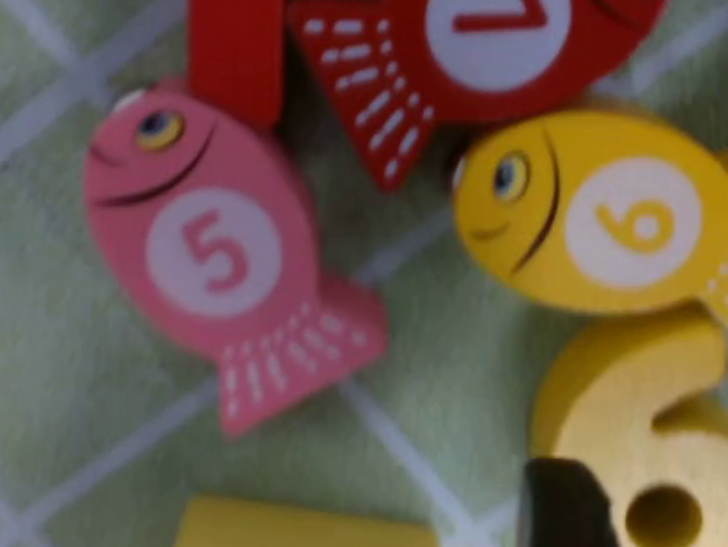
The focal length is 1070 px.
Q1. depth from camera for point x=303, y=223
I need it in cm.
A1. 11.9 centimetres

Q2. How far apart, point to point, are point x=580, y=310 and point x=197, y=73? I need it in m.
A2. 0.050 metres

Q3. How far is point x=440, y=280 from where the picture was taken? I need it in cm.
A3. 13.4 centimetres

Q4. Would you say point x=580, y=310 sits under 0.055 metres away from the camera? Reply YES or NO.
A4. NO

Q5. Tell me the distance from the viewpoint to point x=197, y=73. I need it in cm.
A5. 11.3 centimetres

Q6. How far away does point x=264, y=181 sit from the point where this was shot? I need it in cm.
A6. 11.7 centimetres

